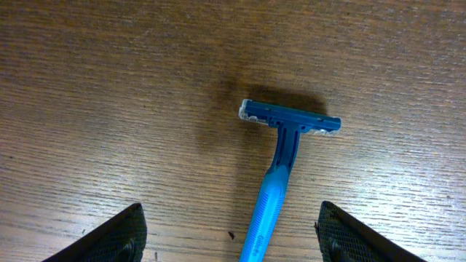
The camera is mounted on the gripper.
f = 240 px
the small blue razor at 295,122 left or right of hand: right
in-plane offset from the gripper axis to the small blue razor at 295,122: 27 mm right / 32 mm up
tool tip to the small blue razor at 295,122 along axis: 21 mm
